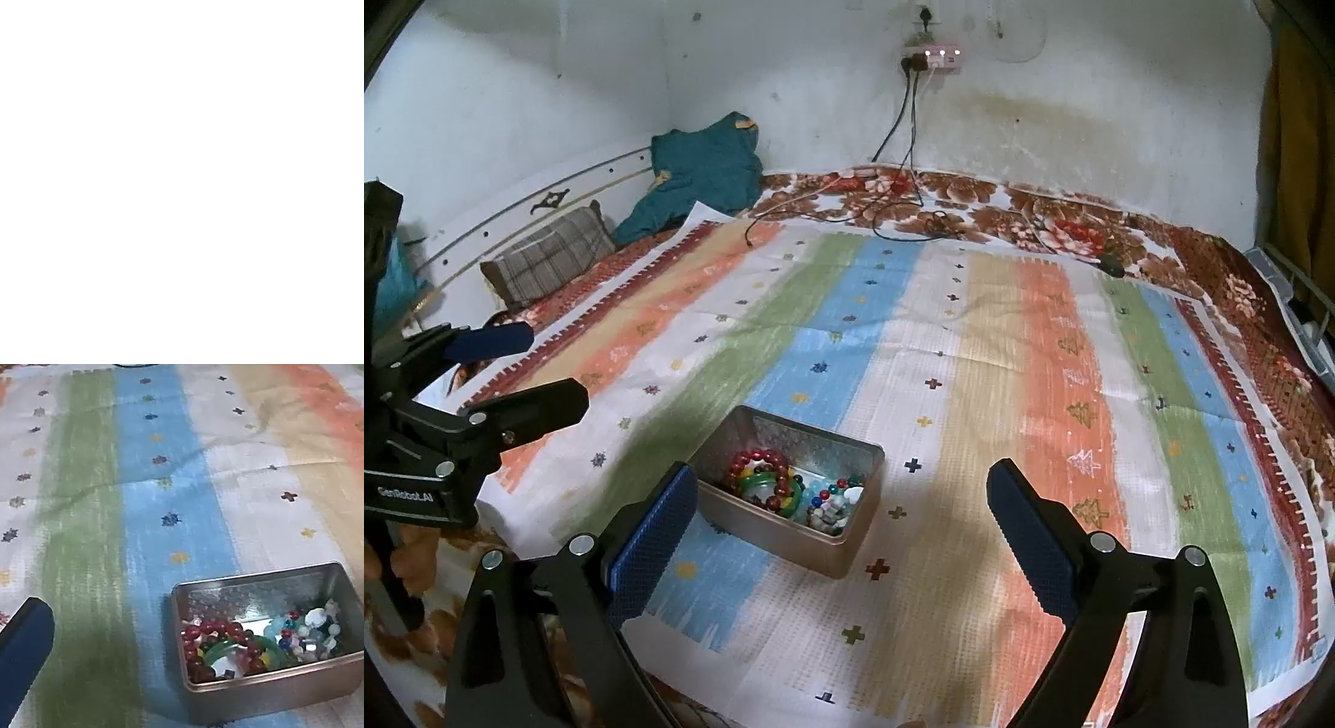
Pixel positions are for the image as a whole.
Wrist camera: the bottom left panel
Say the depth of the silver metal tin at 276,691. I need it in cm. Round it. 26 centimeters
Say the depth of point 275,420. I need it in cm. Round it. 58 centimeters
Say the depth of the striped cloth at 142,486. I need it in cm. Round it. 49 centimeters
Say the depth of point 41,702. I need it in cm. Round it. 30 centimeters
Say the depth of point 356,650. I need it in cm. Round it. 29 centimeters
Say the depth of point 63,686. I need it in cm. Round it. 31 centimeters
